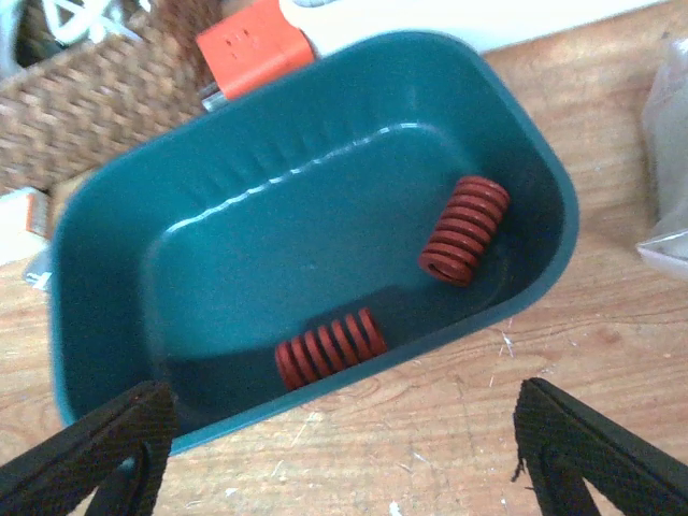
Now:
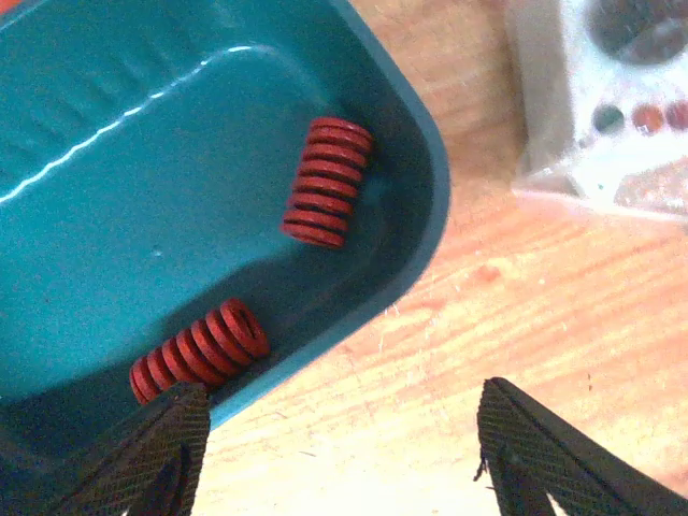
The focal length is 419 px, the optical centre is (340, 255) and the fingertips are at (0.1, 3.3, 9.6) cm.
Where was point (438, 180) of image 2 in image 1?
[567, 223]
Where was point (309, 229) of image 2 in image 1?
[444, 258]
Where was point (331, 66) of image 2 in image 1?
[483, 142]
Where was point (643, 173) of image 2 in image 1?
out of view
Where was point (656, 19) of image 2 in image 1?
out of view
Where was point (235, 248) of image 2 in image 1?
[374, 274]
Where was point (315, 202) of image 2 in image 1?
[452, 238]
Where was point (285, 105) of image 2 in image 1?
[436, 172]
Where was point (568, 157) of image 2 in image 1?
out of view
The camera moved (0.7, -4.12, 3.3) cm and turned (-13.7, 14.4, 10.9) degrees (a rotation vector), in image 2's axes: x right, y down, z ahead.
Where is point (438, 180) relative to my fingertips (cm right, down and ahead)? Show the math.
In image 1: (567, 223)
Lens distortion: small
With the camera's turn undone = (567, 223) rotated by (13.7, -14.4, -10.9) degrees = (435, 95)
Shift in y = 95 - 180 = -85 px
Pixels from centre = 95 - 255 = -160 px
Depth = (focal length × move down - pixels from centre × move ahead) / shift = (419 × (-4.12) - (-160) × 3.3) / (-85) = (-1726.28 - (-528)) / (-85) = -1198.28 / (-85) = 14.1 cm
Right of the camera = (x - centre x) × depth / focal length = (438 - 340) × 14.1 / 419 = 3.3 cm
Down from the camera = (y - centre y) × depth / focal length = (180 - 255) × 14.1 / 419 = -2.5 cm
From the fingertips = (right, down, depth) - fingertips = (3.3, -2.5, 14.1) - (0.1, 3.3, 9.6) = (3.2, -5.8, 4.5) cm
Between the fingers? no
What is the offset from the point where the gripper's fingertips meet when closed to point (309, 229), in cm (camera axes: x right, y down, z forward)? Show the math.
In image 1: (444, 258)
Lens distortion: small
With the camera's turn undone = (444, 258) rotated by (13.7, -14.4, -10.9) degrees = (327, 148)
Shift in y = 148 - 229 = -81 px
Pixels from centre = 148 - 255 = -107 px
Depth = (focal length × move down - pixels from centre × move ahead) / shift = (419 × (-4.12) - (-107) × 3.3) / (-81) = (-1726.28 - (-353.1)) / (-81) = -1373.18 / (-81) = 17.0 cm
Right of the camera = (x - centre x) × depth / focal length = (309 - 340) × 17.0 / 419 = -1.3 cm
Down from the camera = (y - centre y) × depth / focal length = (229 - 255) × 17.0 / 419 = -1.1 cm
From the fingertips = (right, down, depth) - fingertips = (-1.3, -1.1, 17.0) - (0.1, 3.3, 9.6) = (-1.4, -4.4, 7.4) cm
Between the fingers? no
